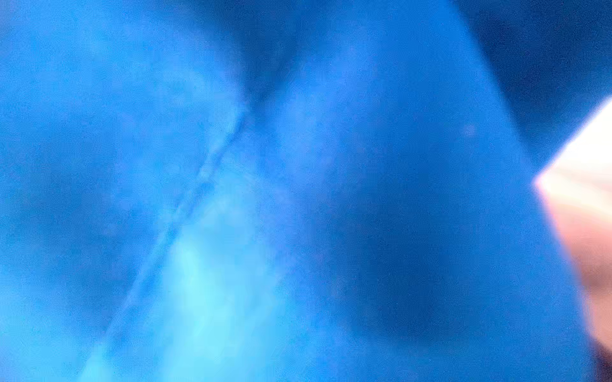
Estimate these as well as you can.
Where along the depth axis is the surface at [333, 344], counting from the camera?
1: 4.8 centimetres
2: 3.1 centimetres
3: 2.0 centimetres
4: 1.3 centimetres
=> 1
Tell me if the surface at [264, 353] is beyond 9.4 centimetres from the camera.
1: Yes
2: No
=> 2
How far does the surface at [127, 218] lie from the point of view of this shot?
1: 5.0 centimetres
2: 8.2 centimetres
=> 1
Based on this photo, what's the distance between the surface at [285, 311] and the surface at [287, 356] in centimetres?
=> 0.9 centimetres
Tell me the distance from the viewpoint to the surface at [287, 356].
1: 9.4 centimetres
2: 32.2 centimetres
3: 17.4 centimetres
4: 5.1 centimetres
=> 4
